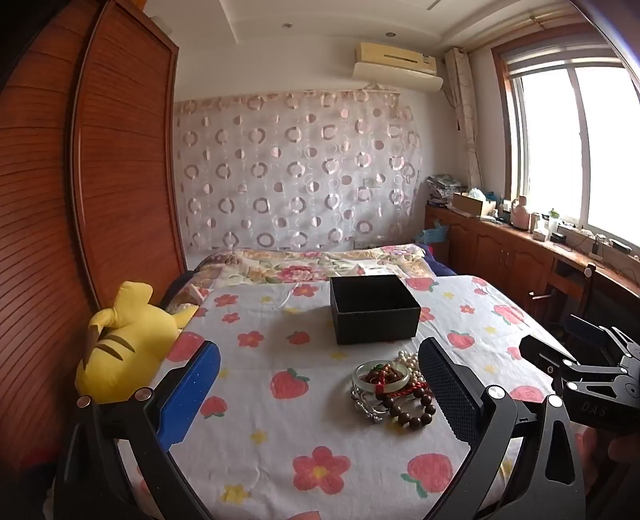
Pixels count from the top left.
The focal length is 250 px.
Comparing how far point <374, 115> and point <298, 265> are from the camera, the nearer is point <298, 265>.
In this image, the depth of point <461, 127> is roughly 175 cm.
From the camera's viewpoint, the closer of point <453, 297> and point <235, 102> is point <453, 297>.
